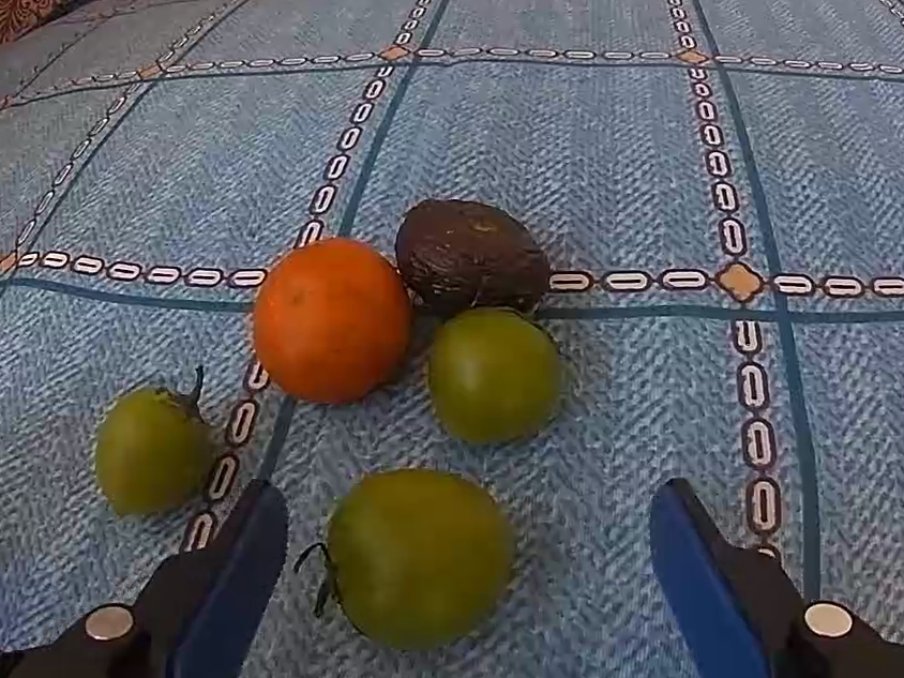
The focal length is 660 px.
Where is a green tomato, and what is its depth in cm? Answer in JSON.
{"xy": [419, 547], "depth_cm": 10.7}
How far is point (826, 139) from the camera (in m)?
0.201
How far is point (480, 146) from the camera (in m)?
0.216
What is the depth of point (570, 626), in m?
0.120
